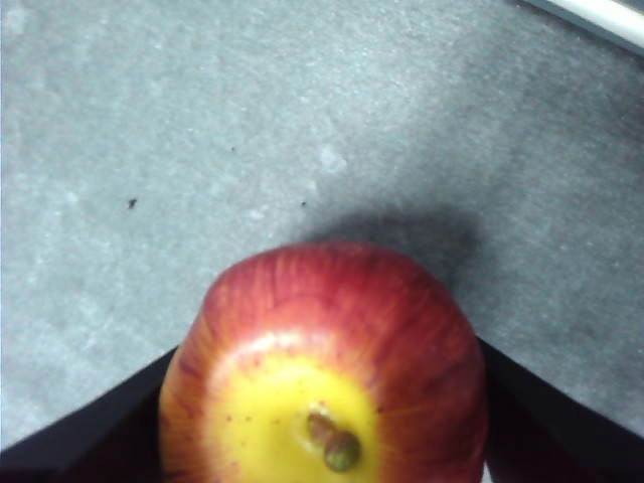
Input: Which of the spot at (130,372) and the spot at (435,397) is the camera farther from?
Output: the spot at (130,372)
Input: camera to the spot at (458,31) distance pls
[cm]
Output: 14.1 centimetres
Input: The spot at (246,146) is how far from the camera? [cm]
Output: 14.7 centimetres
